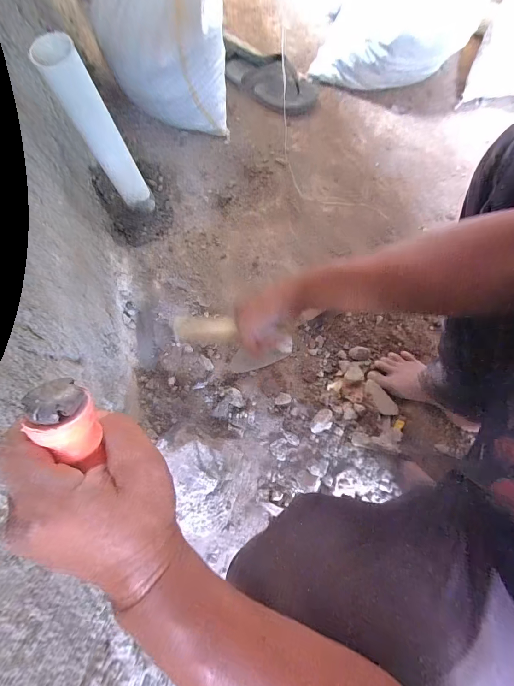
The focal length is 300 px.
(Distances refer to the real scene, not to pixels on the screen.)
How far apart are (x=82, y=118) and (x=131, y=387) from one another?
45.6 cm

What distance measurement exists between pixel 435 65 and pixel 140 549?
1072 mm

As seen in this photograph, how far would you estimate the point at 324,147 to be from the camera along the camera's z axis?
754 mm

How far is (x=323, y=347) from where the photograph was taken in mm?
659

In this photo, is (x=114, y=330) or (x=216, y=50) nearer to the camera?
(x=114, y=330)

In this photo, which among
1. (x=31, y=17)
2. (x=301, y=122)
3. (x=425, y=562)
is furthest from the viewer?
(x=301, y=122)

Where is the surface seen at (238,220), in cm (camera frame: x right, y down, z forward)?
(-4.3, -29.3, 72.2)

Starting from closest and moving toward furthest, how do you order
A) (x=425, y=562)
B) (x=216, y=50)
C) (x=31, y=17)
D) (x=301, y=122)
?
(x=425, y=562) < (x=31, y=17) < (x=216, y=50) < (x=301, y=122)

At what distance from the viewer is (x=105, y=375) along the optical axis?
0.50m

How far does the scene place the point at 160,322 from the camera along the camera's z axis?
0.64m

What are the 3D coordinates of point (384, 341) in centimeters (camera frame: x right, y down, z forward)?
(27.8, -0.3, 65.8)

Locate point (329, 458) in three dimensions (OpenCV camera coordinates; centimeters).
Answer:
(13.5, 21.7, 56.7)

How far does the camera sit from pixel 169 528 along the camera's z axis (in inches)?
7.54

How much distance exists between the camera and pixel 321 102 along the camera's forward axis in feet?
2.57

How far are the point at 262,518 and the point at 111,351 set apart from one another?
415mm

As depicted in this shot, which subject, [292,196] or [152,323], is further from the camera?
[292,196]

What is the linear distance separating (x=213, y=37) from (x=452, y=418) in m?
0.91

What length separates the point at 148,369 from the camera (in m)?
0.62

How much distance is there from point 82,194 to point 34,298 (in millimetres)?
289

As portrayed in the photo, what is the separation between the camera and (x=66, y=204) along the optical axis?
48.9 cm

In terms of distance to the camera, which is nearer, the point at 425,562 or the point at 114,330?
the point at 425,562

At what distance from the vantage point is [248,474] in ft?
1.88

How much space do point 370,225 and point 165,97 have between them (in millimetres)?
544
